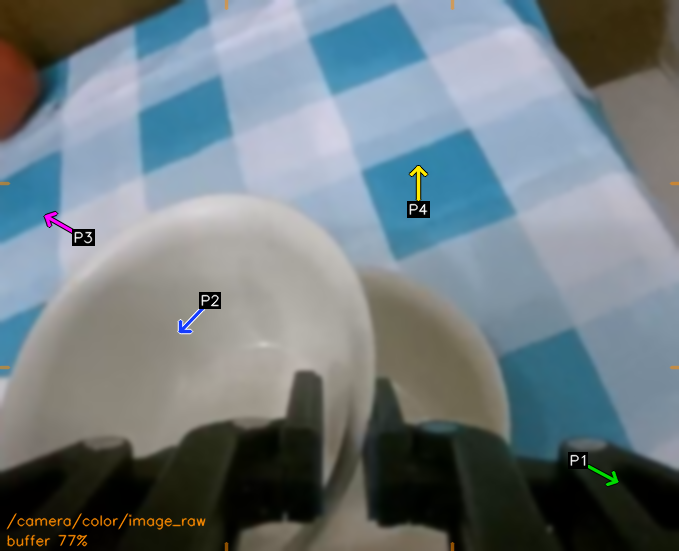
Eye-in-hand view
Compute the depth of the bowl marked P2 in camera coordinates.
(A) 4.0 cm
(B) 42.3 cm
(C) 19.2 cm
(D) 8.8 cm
(C) 19.2 cm
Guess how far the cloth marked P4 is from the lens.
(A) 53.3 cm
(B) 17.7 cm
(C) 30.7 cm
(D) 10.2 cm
(C) 30.7 cm
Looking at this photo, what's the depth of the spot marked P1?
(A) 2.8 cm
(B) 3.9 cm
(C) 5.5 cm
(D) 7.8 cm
(D) 7.8 cm
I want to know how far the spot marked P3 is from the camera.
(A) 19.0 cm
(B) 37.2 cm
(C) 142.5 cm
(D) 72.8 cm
(B) 37.2 cm
